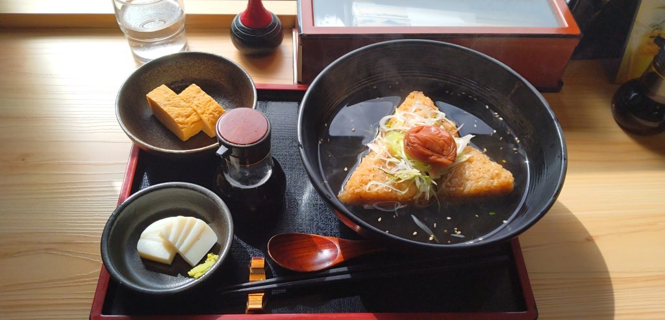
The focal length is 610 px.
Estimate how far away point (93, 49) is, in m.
0.578
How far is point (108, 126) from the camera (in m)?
0.526
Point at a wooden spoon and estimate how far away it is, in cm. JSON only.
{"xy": [314, 251], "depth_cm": 43.5}
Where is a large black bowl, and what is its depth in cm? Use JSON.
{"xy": [449, 89], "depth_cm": 50.4}
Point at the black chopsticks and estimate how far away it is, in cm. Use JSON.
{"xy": [363, 273], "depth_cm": 42.3}
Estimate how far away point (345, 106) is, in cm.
49.0
